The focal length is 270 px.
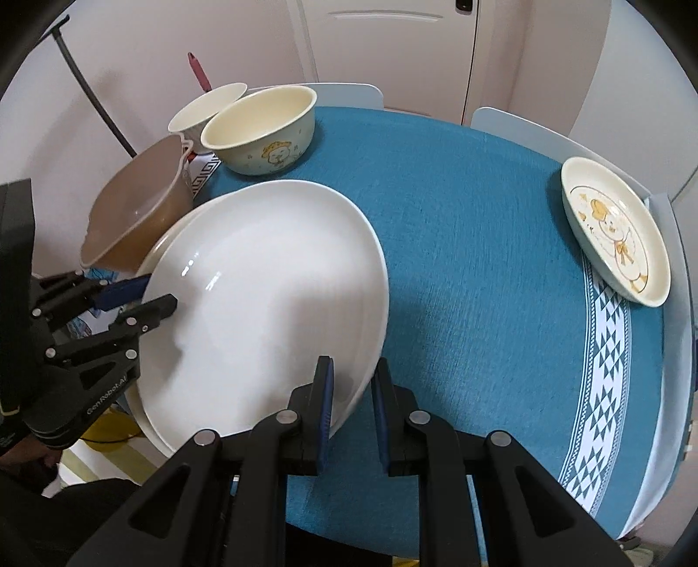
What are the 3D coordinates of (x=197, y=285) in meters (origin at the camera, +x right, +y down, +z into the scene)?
(-0.095, -0.007, 0.150)

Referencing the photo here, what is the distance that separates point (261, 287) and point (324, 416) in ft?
0.297

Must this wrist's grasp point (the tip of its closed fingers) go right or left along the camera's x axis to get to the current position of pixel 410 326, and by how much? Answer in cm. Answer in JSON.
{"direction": "right", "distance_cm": 3.3}

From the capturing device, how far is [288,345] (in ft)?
0.439

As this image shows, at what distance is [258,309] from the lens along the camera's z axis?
0.143m

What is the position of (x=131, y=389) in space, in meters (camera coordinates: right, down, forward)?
(-0.130, 0.056, 0.113)

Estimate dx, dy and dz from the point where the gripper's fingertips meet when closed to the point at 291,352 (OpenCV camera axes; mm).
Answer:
(-30, -7, 3)

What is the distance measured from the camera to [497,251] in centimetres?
15.8

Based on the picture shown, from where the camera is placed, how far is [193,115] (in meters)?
0.229

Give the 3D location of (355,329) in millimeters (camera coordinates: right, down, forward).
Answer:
(3, 15, 118)

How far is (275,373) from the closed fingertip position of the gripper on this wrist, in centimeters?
3.9

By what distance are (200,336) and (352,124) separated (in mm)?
222

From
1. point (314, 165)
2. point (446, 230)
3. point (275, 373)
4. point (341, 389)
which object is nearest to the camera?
point (341, 389)

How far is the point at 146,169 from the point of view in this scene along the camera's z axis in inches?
8.08

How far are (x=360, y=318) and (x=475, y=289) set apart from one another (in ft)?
0.265

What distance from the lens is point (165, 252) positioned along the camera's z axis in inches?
5.47

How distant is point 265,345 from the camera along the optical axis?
0.137 meters

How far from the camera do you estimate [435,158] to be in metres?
0.192

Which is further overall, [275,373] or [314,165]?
[314,165]

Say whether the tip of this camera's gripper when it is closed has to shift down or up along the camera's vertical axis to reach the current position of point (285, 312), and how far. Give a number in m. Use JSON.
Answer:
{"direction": "up", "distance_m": 0.027}

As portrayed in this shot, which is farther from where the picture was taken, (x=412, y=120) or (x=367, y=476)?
(x=412, y=120)

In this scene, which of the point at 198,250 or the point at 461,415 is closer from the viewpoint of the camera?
the point at 461,415

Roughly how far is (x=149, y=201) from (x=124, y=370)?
22.1 centimetres

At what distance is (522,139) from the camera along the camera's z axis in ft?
0.605

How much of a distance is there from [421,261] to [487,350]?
0.220 feet

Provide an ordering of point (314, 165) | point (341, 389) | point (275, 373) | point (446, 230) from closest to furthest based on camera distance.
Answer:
point (341, 389), point (275, 373), point (446, 230), point (314, 165)

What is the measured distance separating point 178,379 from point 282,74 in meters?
1.210
